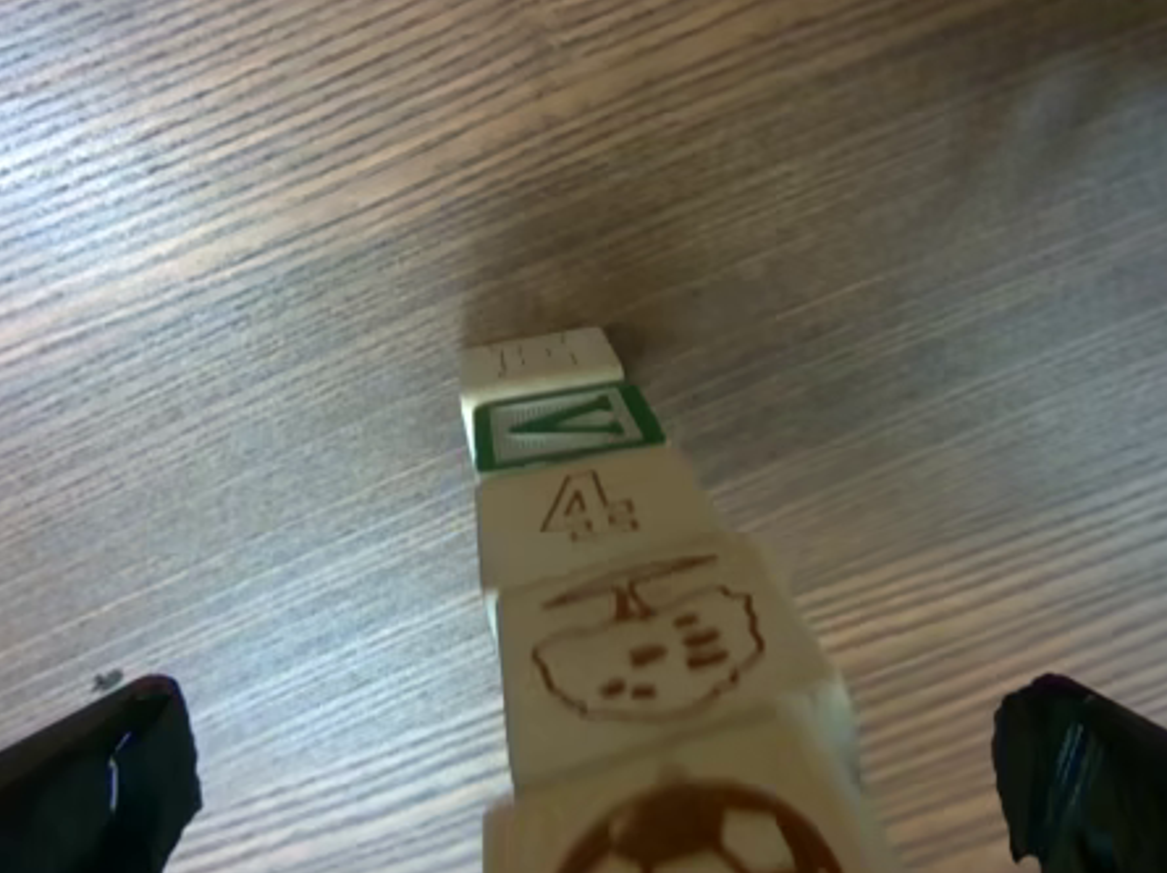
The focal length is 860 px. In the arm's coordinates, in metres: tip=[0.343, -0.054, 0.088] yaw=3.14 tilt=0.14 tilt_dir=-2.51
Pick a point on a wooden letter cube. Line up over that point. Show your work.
Wooden letter cube: at (651, 643)
Where the gripper would land: (553, 406)
Gap right in the picture ≈ 0.005 m
Gap up in the picture ≈ 0.014 m (measured in the arm's xy plane; from this camera angle, the point appears below the landing spot)
Picture right, in the arm's axes = (cos(yaw), sin(yaw)) = (cos(3.14), sin(3.14)) = (-1.000, 0.002)
Picture up, in the arm's axes = (-sin(yaw), cos(yaw)) = (-0.002, -1.000)
Move = gap right × picture right + gap up × picture up = 0.005 × (-1.000, 0.002) + 0.014 × (-0.002, -1.000) = (-0.005, -0.014) m
New position = tip + move = (0.343, -0.054) + (-0.005, -0.014) = (0.338, -0.068) m
Distance to move = √((-0.005)² + (-0.014)²) = 0.015 m
Already lined up (within 0.02 m)? 0.015 < 0.02, so yes
